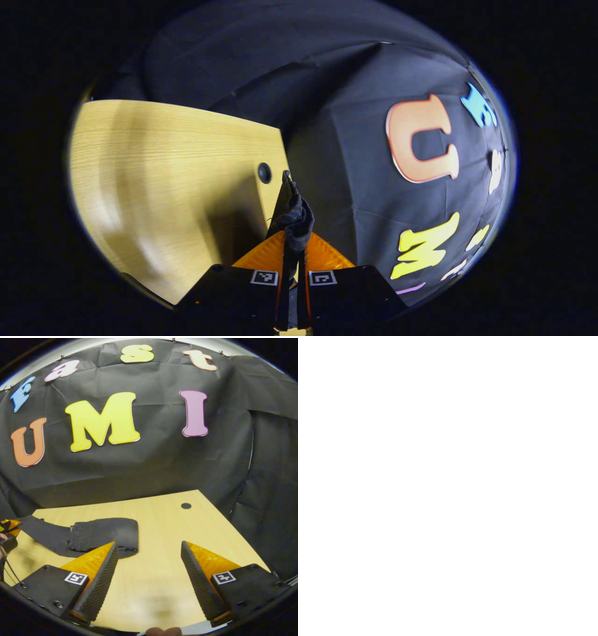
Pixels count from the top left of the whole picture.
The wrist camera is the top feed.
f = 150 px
Q1. What's the distance between the spot at (366, 107) and the spot at (382, 118) (inches)?
A1. Just about 2.4 in.

Q2. what is distance of the spot at (209, 183) to the camera
(Unit: inches)
A2. I'd say 8.2 in.

Q3. Guess how far the spot at (220, 84) is from the lens. (Unit: inches)
A3. Looks like 16.0 in.

Q4. I want to know how far the spot at (366, 107) is from the camera. (Unit: inches)
A4. The depth is 15.6 in.

Q5. How far off is the spot at (382, 118) from whoever took this picture (inches)?
A5. It's roughly 15.3 in from the lens.

Q6. Guess how far the spot at (370, 135) is from the lens. (Unit: inches)
A6. Roughly 16.1 in from the viewpoint.

